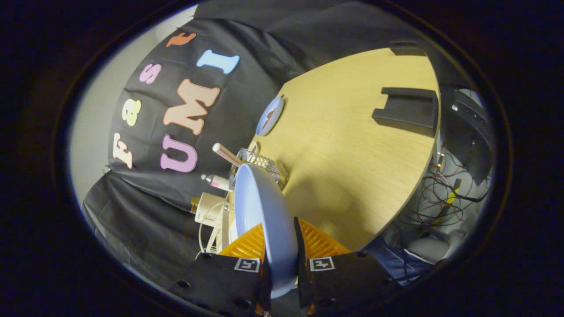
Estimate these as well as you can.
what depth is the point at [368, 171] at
6.5 in
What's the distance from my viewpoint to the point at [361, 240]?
5.1 in
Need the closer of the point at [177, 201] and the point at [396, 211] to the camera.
The point at [396, 211]
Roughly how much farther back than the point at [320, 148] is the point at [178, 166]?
23.5 in
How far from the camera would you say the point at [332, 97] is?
11.9 in
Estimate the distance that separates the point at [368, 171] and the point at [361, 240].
3.9 in
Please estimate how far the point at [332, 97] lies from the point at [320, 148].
6.4 in
